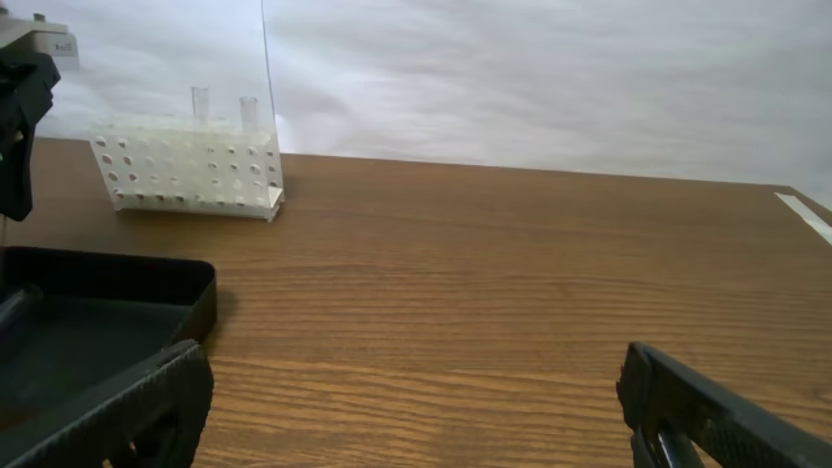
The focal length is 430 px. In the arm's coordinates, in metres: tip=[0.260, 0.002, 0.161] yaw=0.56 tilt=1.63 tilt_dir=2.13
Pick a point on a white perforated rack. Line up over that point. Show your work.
White perforated rack: at (189, 169)
Where the gripper would land: below the image
Gap right in the image ≈ -0.251 m
Gap up in the image ≈ 0.328 m
Image right, in the arm's axes = (cos(yaw), sin(yaw)) = (cos(0.56), sin(0.56)) = (0.847, 0.531)
Image up, in the arm's axes = (-sin(yaw), cos(yaw)) = (-0.531, 0.847)
Move = gap right · image right + gap up · image up = -0.251 · (0.847, 0.531) + 0.328 · (-0.531, 0.847) = (-0.387, 0.145) m
New position = tip + move = (0.260, 0.002) + (-0.387, 0.145) = (-0.127, 0.147) m
Distance to move = √((-0.387)² + 0.145²) = 0.413 m
Lined up to begin with (within 0.02 m)? 0.413 ≥ 0.02, so no
